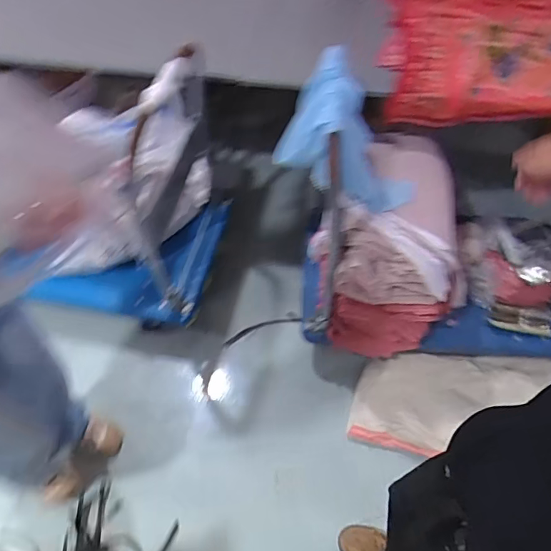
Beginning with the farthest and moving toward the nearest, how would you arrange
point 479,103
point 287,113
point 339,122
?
point 287,113 → point 479,103 → point 339,122

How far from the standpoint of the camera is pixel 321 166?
1080 mm

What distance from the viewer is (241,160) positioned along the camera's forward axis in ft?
6.956

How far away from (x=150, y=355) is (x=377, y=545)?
35.35 inches

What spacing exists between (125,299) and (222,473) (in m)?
0.632

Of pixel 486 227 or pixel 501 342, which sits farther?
pixel 486 227

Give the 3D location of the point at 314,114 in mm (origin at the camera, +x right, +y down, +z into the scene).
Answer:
(86, -356, 1032)

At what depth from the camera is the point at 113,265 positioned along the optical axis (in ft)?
4.878

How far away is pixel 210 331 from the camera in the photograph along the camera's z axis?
5.437 feet

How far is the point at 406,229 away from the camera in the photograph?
46.37 inches

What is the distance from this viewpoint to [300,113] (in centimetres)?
110.4

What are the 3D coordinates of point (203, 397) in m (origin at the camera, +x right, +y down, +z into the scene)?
(-0.237, 0.400, 1.524)

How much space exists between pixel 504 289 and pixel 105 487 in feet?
4.404

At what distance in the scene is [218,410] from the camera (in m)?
1.528

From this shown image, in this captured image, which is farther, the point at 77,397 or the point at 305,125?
the point at 77,397

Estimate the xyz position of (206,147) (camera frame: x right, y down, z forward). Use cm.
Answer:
(-23.1, -43.0, 156.5)

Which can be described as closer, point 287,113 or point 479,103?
point 479,103

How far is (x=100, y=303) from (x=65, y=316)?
0.374 ft

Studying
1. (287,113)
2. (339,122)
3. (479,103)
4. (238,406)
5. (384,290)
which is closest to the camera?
(339,122)

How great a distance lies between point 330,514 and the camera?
1.312 meters

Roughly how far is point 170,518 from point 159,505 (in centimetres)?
5.0

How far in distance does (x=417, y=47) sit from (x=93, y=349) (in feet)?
4.587

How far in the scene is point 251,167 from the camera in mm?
2127
